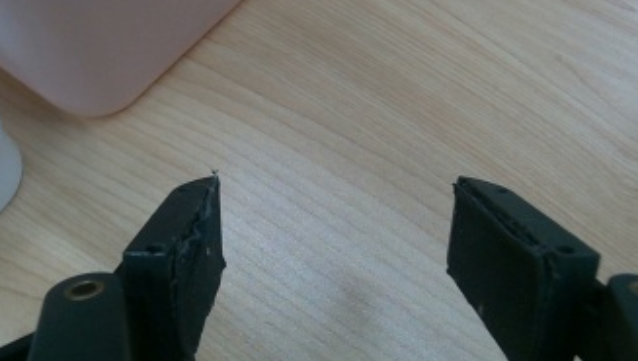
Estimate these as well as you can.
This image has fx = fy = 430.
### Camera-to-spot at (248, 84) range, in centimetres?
It's roughly 17.8 cm from the lens.

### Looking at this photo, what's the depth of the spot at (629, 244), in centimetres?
Estimated at 17.1 cm.

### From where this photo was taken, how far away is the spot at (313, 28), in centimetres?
Close to 19.5 cm.

